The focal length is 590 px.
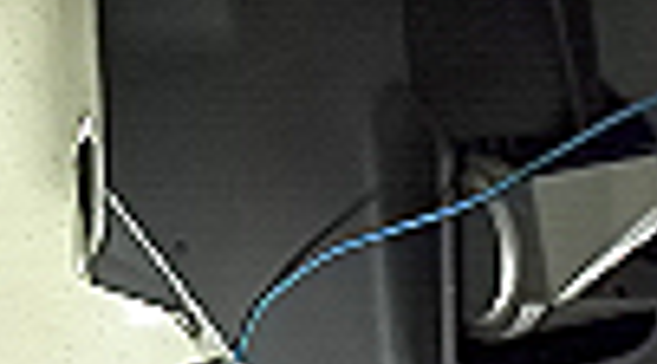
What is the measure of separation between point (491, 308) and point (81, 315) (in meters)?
0.484

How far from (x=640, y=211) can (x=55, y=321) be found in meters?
0.605

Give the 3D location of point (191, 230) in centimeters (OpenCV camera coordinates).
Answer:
(-9.1, 3.2, 39.4)

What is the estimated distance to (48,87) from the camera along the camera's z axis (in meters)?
0.637

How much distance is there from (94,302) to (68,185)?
138 mm

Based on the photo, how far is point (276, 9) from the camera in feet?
1.366

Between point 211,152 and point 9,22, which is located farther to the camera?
point 9,22

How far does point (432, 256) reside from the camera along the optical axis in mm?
417

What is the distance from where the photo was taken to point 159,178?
391 millimetres

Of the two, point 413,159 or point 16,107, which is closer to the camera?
point 413,159

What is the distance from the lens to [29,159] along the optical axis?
63.9cm

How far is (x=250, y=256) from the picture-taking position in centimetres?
40.2

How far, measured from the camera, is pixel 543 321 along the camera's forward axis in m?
0.395

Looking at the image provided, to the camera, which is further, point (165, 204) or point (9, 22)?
point (9, 22)

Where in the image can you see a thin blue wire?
[549, 159]

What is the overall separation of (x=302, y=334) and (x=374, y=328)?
0.051 metres

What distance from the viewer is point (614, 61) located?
1.742ft

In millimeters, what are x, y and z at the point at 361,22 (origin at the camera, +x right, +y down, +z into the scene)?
(24, -119, 433)
